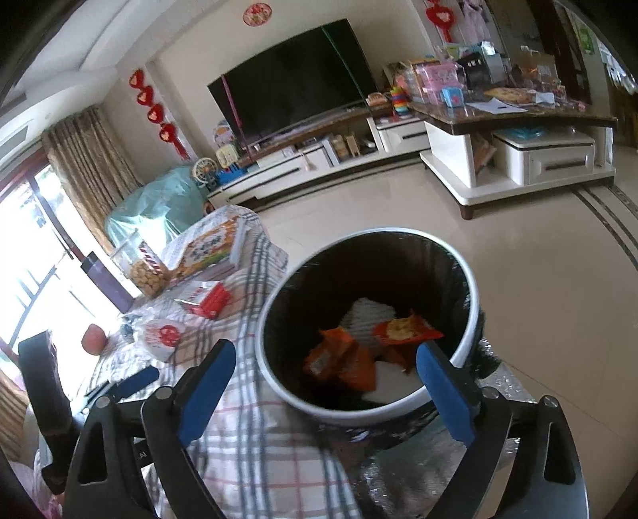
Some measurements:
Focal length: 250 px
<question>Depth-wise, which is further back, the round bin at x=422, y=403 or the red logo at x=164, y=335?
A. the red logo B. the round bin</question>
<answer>A</answer>
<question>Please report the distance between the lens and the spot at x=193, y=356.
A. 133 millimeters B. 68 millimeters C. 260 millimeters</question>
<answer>C</answer>
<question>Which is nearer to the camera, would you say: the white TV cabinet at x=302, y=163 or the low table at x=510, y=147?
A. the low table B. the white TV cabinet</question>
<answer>A</answer>
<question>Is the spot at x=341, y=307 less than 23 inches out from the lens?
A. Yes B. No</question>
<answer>A</answer>
